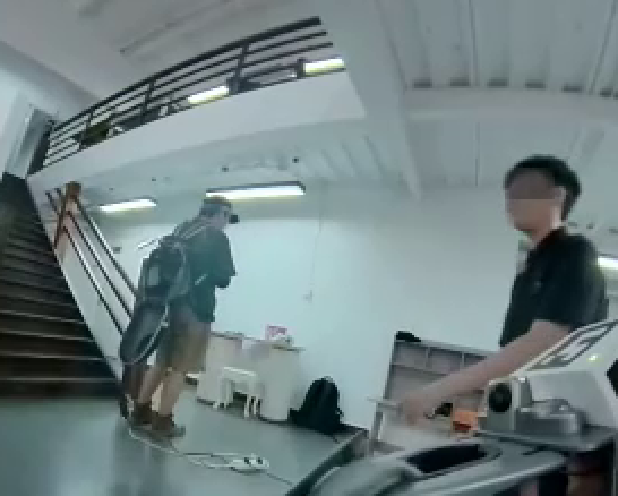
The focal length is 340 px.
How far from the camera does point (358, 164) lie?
11.341 ft

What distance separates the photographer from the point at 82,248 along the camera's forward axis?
3.624 metres

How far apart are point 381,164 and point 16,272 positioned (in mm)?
3794

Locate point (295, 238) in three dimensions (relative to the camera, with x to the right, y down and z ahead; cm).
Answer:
(-14.6, -10.3, 384.2)

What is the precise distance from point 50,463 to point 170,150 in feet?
9.270

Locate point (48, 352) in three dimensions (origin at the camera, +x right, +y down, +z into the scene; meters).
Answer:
(-2.187, 0.753, 2.293)

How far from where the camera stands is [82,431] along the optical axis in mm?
1510

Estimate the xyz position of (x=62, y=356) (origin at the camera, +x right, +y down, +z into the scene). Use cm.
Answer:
(-208.7, 80.8, 234.2)

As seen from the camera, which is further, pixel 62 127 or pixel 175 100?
pixel 62 127

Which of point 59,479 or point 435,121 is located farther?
point 435,121

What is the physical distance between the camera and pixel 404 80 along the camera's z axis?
2.329 m

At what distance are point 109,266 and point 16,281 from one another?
0.992 m

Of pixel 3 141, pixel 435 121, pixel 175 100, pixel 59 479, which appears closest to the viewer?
pixel 59 479

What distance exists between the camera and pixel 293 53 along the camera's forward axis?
319.7 cm

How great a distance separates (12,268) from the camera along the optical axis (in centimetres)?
281.7

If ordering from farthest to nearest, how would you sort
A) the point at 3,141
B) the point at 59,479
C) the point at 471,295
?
1. the point at 471,295
2. the point at 3,141
3. the point at 59,479

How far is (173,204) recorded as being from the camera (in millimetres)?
4632

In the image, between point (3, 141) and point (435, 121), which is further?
point (435, 121)

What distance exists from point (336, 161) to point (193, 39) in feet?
14.055

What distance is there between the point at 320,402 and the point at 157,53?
676.4 cm

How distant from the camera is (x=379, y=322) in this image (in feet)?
10.390

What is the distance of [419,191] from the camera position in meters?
3.305

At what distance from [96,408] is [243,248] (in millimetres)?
2498
